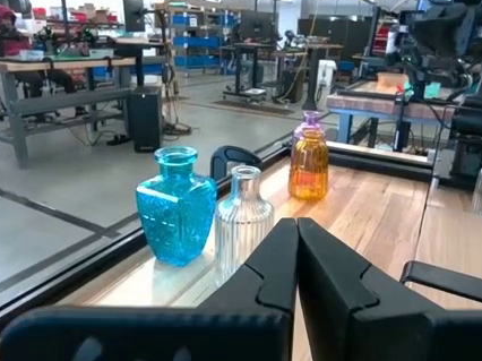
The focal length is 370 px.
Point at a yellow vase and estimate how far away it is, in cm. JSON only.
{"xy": [307, 172], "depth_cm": 59.5}
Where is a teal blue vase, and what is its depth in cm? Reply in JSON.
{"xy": [174, 196], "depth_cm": 38.2}
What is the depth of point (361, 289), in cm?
6.4
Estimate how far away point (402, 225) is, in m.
0.537
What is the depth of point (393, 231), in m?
0.521
